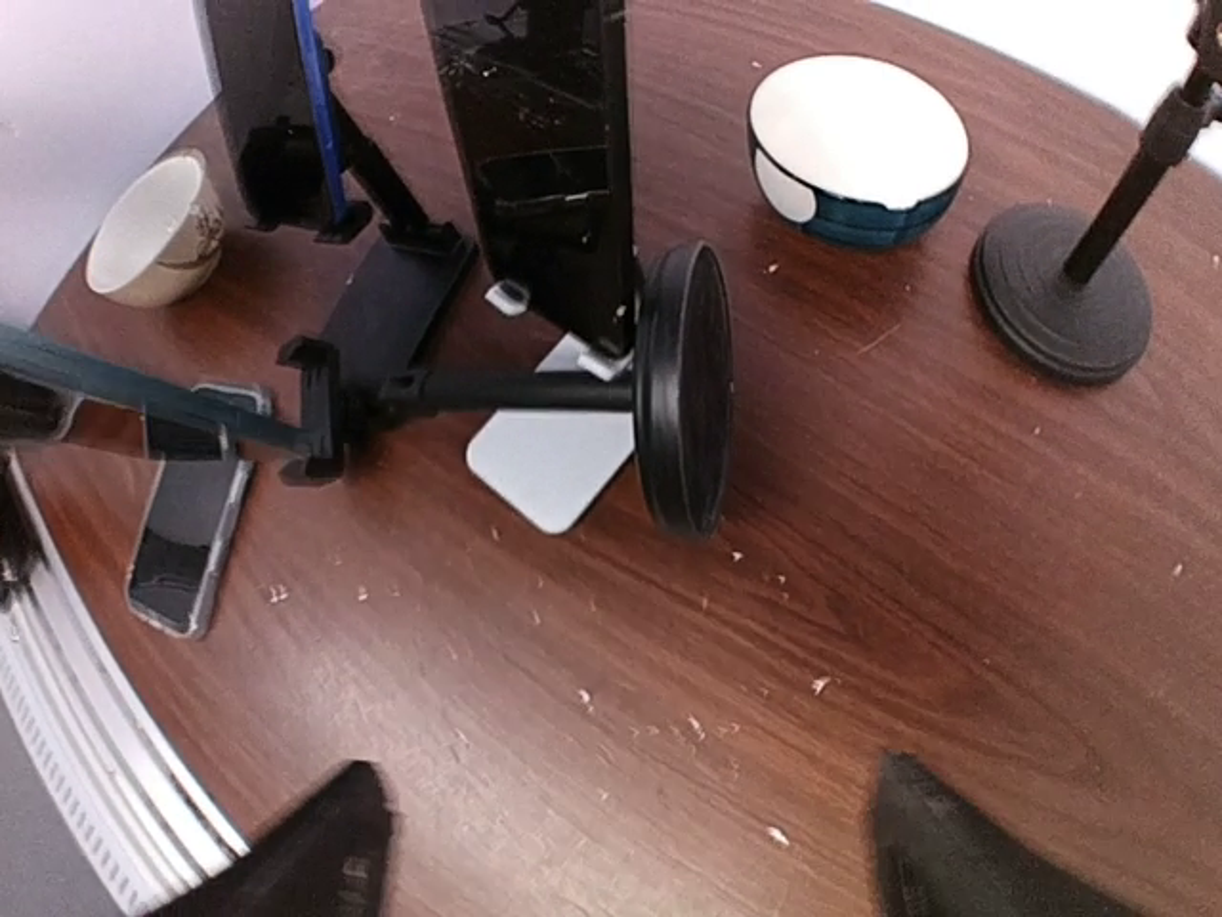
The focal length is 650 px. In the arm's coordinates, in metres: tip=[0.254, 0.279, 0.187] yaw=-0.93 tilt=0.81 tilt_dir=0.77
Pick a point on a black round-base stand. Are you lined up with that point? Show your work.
Black round-base stand: pixel (1083, 333)
Where the gripper would land if lowered straight down: (692, 739)
Offset right in the picture ~ 0.215 m
Offset up in the picture ~ 0.169 m
Picture right, in the arm's axes = (cos(yaw), sin(yaw)) = (cos(-0.93), sin(-0.93)) = (0.598, -0.802)
Picture up, in the arm's axes = (-sin(yaw), cos(yaw)) = (0.802, 0.598)
Move = offset right * picture right + offset up * picture up = 0.215 * (0.598, -0.802) + 0.169 * (0.802, 0.598) = (0.264, -0.071) m
New position = tip + move = (0.254, 0.279) + (0.264, -0.071) = (0.518, 0.208) m
Distance to move = sqrt(0.264**2 + (-0.071)**2) = 0.273 m
Lined up (within 0.02 m)? 0.273 >= 0.02, so no
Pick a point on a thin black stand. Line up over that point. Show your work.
Thin black stand: pixel (1062, 295)
Where the gripper would land if lowered straight down: (692, 739)
Offset right in the picture ~ 0.209 m
Offset up in the picture ~ 0.191 m
Picture right, in the arm's axes = (cos(yaw), sin(yaw)) = (cos(-0.93), sin(-0.93)) = (0.598, -0.802)
Picture up, in the arm's axes = (-sin(yaw), cos(yaw)) = (0.802, 0.598)
Move = offset right * picture right + offset up * picture up = 0.209 * (0.598, -0.802) + 0.191 * (0.802, 0.598) = (0.278, -0.053) m
New position = tip + move = (0.254, 0.279) + (0.278, -0.053) = (0.532, 0.226) m
Distance to move = sqrt(0.278**2 + (-0.053)**2) = 0.283 m
Already lined up (within 0.02 m)? 0.283 >= 0.02, so no
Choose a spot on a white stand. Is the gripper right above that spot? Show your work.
White stand: pixel (548, 463)
Where the gripper would land if lowered straight down: (692, 739)
Offset right in the picture ~ -0.061 m
Offset up in the picture ~ 0.126 m
Picture right, in the arm's axes = (cos(yaw), sin(yaw)) = (cos(-0.93), sin(-0.93)) = (0.598, -0.802)
Picture up, in the arm's axes = (-sin(yaw), cos(yaw)) = (0.802, 0.598)
Move = offset right * picture right + offset up * picture up = -0.061 * (0.598, -0.802) + 0.126 * (0.802, 0.598) = (0.065, 0.124) m
New position = tip + move = (0.254, 0.279) + (0.065, 0.124) = (0.319, 0.403) m
Distance to move = sqrt(0.065**2 + 0.124**2) = 0.140 m
Lined up (within 0.02 m)? 0.140 >= 0.02, so no
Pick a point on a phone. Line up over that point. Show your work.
Phone: pixel (176, 572)
Where the gripper would land if lowered straight down: (692, 739)
Offset right in the picture ~ -0.288 m
Offset up in the picture ~ 0.074 m
Picture right, in the arm's axes = (cos(yaw), sin(yaw)) = (cos(-0.93), sin(-0.93)) = (0.598, -0.802)
Picture up, in the arm's axes = (-sin(yaw), cos(yaw)) = (0.802, 0.598)
Move = offset right * picture right + offset up * picture up = -0.288 * (0.598, -0.802) + 0.074 * (0.802, 0.598) = (-0.113, 0.275) m
New position = tip + move = (0.254, 0.279) + (-0.113, 0.275) = (0.141, 0.554) m
Distance to move = sqrt((-0.113)**2 + 0.275**2) = 0.297 m
Already lined up (within 0.02 m)? 0.297 >= 0.02, so no
